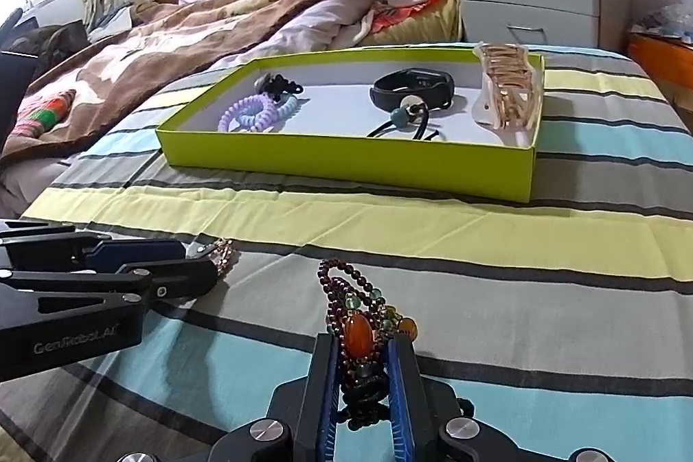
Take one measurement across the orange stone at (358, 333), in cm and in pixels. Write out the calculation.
True size ≈ 1.3 cm
Opposite edges: (358, 313), (358, 357)
Size in pixels = 357 - 313 = 44 px
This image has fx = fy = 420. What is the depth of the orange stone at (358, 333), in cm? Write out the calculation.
Depth = focal length · true size / size in pixels = 420 · 1.3 / 44 = 12.4 cm
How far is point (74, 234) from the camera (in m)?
0.181
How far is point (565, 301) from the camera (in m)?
0.164
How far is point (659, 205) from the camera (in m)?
0.191
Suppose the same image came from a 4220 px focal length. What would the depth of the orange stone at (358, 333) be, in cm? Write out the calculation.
Depth = focal length · true size / size in pixels = 4220 · 1.3 / 44 = 124.7 cm
